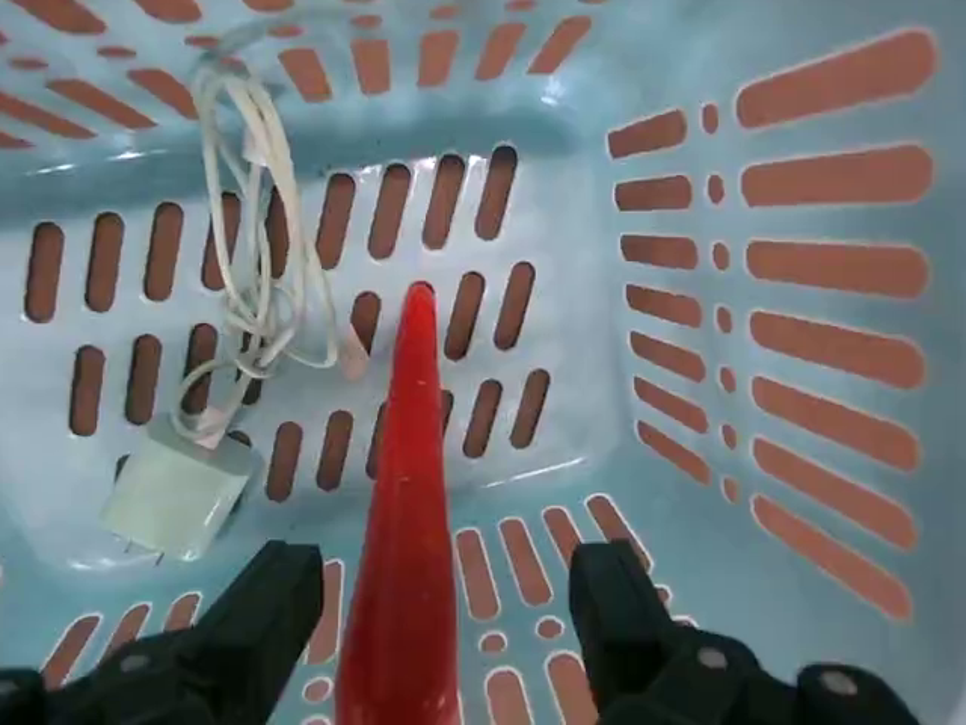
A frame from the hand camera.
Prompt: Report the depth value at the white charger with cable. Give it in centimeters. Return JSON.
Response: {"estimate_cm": 21.8}

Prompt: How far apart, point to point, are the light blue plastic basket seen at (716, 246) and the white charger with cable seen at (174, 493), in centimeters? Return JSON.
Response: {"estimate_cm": 20.8}

